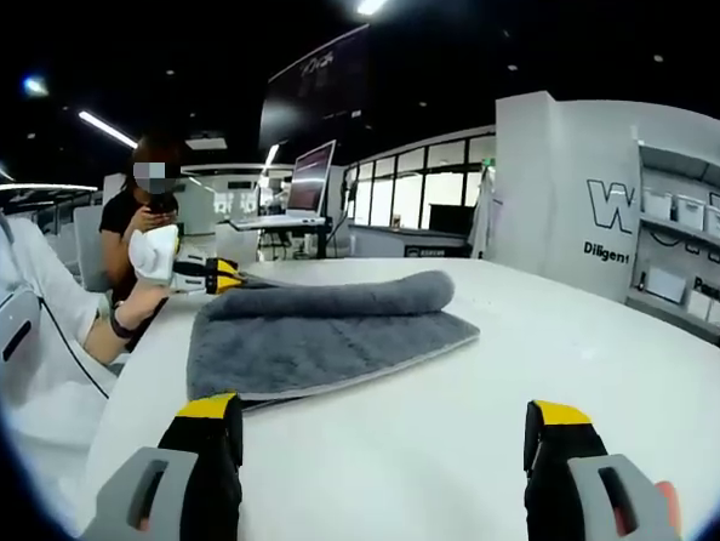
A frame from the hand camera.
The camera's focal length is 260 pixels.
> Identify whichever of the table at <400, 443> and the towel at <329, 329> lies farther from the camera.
the towel
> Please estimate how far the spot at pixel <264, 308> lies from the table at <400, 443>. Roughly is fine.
0.25 m
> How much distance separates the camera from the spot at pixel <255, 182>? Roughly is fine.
5.30 m
